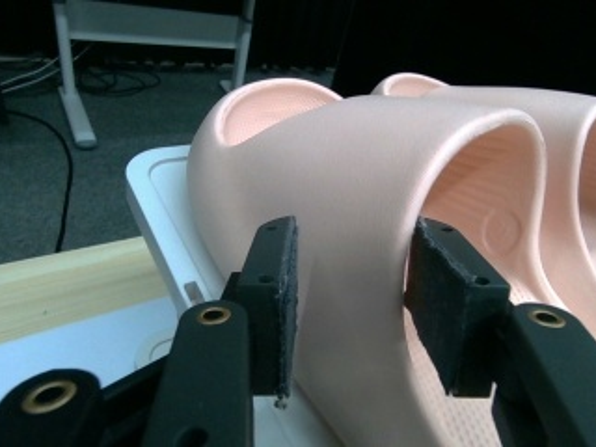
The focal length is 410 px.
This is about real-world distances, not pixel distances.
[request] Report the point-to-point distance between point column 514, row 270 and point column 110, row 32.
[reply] Looks like 1.86 m.
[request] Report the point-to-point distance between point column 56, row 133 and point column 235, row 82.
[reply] Looks like 0.82 m.
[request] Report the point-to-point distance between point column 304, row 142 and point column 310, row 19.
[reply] Looks like 2.37 m.
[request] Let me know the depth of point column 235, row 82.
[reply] Looks like 1.98 m.
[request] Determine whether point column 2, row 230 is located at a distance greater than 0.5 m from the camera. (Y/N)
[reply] Y
